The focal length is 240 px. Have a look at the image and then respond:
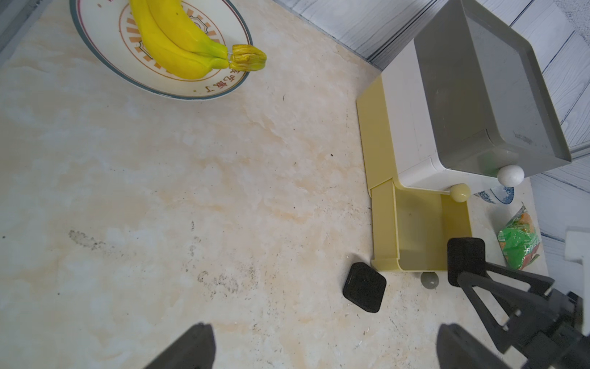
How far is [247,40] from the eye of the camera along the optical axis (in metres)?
0.381

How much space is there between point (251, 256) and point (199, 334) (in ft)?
0.746

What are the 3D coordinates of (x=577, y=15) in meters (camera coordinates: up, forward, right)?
(0.292, 0.406, 0.518)

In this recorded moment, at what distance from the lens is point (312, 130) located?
40.8 centimetres

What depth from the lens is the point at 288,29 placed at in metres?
0.449

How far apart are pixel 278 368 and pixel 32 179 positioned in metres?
0.312

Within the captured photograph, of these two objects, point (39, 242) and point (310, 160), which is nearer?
point (39, 242)

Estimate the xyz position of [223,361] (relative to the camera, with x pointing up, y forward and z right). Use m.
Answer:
(-0.181, 0.269, -0.077)

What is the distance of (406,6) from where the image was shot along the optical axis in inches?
17.49

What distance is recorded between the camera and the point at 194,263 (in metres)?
0.287

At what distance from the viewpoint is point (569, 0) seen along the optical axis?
39.1 cm

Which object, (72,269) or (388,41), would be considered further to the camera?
(388,41)

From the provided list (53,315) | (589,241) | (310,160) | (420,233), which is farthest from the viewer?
(420,233)

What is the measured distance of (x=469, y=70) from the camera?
10.13 inches

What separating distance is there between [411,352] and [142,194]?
17.02 inches

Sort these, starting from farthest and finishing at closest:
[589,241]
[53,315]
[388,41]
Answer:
[388,41], [53,315], [589,241]

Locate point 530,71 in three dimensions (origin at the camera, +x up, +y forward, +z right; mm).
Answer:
(158, 334, 352)

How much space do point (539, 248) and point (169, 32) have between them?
96.6cm

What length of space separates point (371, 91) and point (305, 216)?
241mm

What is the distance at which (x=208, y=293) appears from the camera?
0.283 metres

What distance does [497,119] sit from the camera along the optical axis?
0.804ft

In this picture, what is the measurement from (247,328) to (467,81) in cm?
36.5

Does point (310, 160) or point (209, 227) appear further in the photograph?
point (310, 160)
